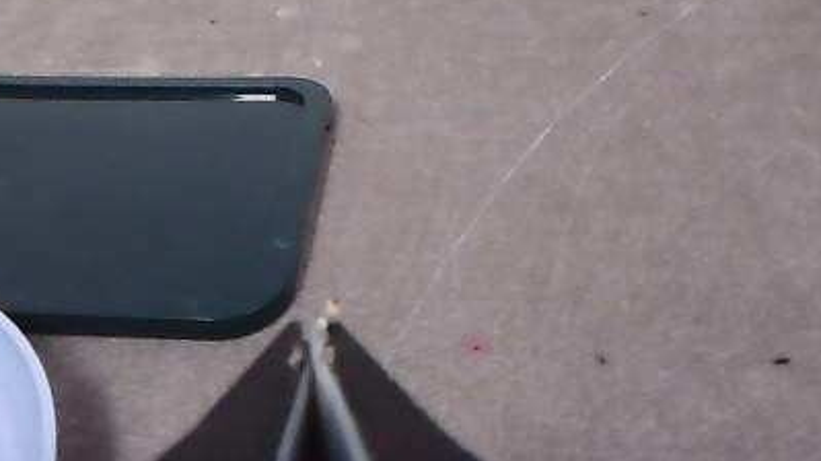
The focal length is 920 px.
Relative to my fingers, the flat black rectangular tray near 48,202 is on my left.
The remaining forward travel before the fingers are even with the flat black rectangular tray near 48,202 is 9.0 in.
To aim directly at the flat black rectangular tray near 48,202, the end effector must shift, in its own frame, down.
